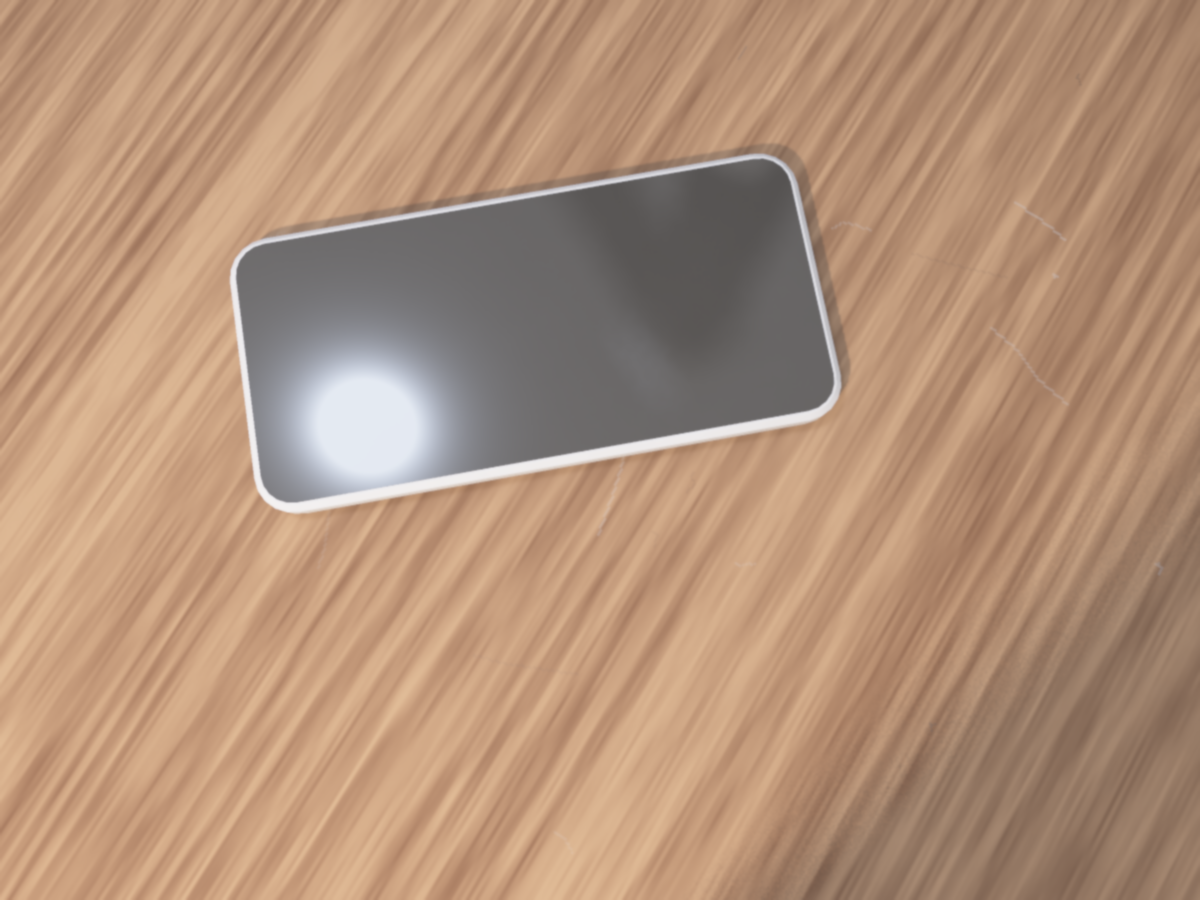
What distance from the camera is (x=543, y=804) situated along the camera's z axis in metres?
0.215

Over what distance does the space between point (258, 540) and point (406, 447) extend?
0.045 meters

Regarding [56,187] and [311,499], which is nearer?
[311,499]

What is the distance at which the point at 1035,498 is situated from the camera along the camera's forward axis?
22.5 cm

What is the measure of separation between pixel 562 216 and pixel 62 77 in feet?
0.473

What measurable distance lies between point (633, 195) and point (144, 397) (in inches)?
5.37

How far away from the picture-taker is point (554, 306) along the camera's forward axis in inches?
8.84

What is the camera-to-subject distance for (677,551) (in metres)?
0.224

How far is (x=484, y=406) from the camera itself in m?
0.221

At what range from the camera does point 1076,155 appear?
238mm

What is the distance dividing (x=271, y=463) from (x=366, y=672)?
5.6 centimetres

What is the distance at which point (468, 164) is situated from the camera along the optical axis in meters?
0.239

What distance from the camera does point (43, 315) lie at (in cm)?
23.4

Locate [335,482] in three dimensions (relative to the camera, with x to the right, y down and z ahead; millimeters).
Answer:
(-65, 8, 218)

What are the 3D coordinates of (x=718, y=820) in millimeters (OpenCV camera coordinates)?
(28, 89, 214)

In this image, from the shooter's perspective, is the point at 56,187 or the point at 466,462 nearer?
the point at 466,462

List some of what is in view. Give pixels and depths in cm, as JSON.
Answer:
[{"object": "phone", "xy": [530, 333], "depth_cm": 22.4}]

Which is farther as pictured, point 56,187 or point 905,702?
point 56,187
